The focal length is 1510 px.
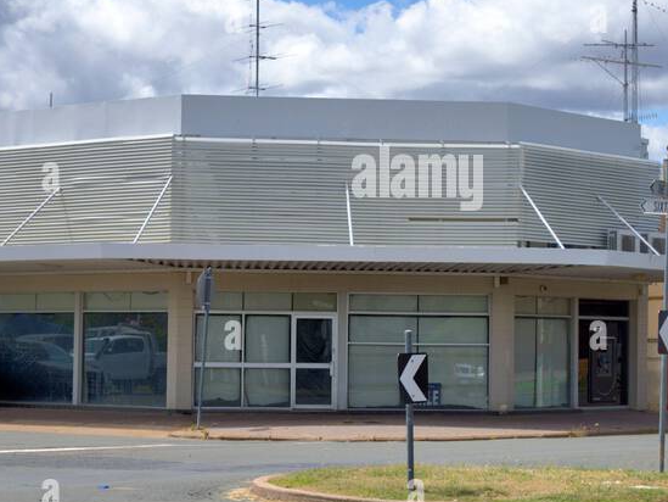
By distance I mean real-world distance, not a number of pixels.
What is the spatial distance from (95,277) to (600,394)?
39.2 ft

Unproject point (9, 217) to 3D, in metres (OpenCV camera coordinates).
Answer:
(-7.42, -0.77, 35.08)

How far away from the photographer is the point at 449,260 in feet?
98.2

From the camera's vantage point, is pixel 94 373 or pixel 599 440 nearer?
pixel 599 440

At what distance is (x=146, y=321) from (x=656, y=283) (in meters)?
12.1

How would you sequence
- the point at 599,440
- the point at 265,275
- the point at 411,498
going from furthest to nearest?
the point at 265,275 → the point at 599,440 → the point at 411,498

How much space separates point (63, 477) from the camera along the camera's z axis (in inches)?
743

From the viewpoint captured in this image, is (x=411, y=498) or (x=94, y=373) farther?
(x=94, y=373)

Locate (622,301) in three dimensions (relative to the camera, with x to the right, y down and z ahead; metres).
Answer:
(6.80, 1.19, 35.38)

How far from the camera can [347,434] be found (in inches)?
1070

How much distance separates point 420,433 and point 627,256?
21.2 feet

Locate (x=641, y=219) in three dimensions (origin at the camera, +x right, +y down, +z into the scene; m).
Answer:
(7.21, -0.72, 35.09)

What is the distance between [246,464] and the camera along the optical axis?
20847 mm

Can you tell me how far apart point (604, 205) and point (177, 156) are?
965 centimetres

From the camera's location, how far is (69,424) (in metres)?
30.0

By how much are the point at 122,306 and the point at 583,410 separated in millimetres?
10640

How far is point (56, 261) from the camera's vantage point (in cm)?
3211

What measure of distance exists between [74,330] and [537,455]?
46.8 feet

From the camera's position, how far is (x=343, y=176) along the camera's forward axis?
32.6m

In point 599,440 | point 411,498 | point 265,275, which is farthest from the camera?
point 265,275

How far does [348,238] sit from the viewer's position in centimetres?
3178

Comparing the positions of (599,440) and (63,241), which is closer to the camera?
(599,440)

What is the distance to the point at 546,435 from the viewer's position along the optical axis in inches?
1099
